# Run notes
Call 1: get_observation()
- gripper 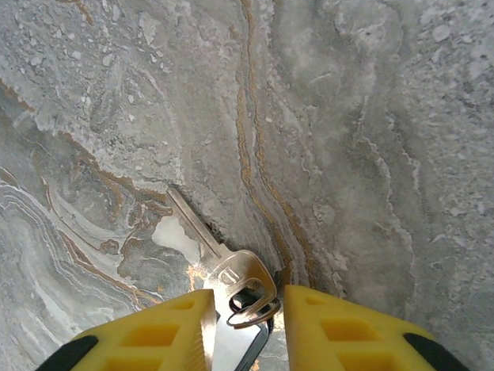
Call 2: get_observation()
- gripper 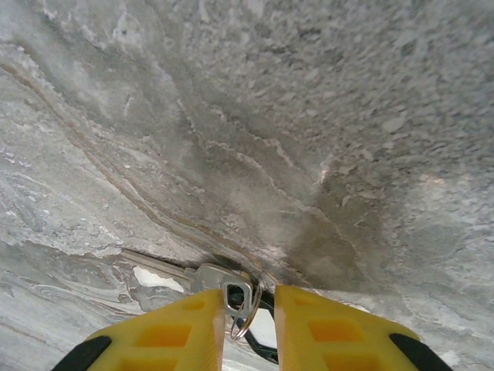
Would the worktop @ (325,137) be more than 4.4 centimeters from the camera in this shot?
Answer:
Yes.
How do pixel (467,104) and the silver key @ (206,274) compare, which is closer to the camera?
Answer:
Pixel (467,104).
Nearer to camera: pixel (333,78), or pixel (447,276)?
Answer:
Pixel (333,78).
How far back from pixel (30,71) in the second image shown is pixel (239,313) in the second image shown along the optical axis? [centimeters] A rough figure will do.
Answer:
3 centimeters.
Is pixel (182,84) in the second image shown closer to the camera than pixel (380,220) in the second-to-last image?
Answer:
Yes.
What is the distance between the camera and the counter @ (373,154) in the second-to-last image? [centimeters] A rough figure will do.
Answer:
9 centimeters.
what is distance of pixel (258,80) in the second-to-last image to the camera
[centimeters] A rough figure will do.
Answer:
10 centimeters.
